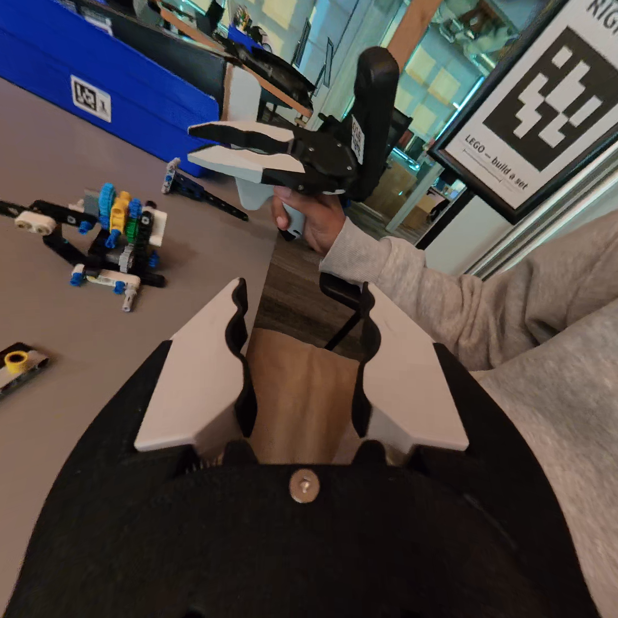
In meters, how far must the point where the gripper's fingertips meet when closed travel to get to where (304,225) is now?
0.211

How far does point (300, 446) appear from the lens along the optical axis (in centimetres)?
19.9

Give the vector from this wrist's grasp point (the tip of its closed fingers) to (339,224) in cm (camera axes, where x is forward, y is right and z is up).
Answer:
(16.1, 3.6, 8.8)

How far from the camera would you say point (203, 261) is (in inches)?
10.39

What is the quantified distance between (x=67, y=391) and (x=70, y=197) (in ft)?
0.630

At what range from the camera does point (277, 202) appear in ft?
0.995

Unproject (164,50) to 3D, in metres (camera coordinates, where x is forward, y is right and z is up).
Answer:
(0.320, -0.178, 0.320)

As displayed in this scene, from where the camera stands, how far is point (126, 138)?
345 millimetres

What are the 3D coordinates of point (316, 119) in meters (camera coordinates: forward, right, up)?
(4.734, 0.138, 3.452)

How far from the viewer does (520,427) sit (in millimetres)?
181

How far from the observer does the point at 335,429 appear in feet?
0.740

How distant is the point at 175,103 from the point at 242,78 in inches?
3.84

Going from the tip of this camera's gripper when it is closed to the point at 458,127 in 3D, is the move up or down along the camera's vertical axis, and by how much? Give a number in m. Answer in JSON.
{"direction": "up", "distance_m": 0.351}

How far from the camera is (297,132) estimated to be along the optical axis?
0.273 meters

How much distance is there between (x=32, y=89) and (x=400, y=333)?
503 mm

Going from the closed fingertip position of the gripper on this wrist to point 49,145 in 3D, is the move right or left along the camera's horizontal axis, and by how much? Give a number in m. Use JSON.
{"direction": "left", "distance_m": 0.266}

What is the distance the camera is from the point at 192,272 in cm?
24.4

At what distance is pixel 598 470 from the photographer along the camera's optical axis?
0.138 metres

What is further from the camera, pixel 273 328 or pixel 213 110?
pixel 273 328

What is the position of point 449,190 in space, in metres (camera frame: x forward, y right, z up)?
(4.445, 2.409, 2.039)

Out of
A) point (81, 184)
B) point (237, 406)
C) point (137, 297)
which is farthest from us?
point (81, 184)

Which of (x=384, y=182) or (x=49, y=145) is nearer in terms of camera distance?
(x=49, y=145)

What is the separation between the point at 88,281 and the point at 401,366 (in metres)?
0.217

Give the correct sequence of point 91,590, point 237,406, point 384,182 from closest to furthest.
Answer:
point 91,590 → point 237,406 → point 384,182

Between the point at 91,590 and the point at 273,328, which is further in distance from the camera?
the point at 273,328

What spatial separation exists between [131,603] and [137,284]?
0.659 ft

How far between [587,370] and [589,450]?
2.21 inches
